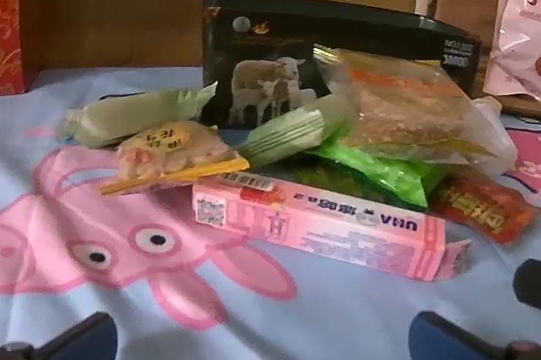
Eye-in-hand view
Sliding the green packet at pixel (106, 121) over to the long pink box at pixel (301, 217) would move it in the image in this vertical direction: down.
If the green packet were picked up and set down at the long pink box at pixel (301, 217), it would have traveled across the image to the right.
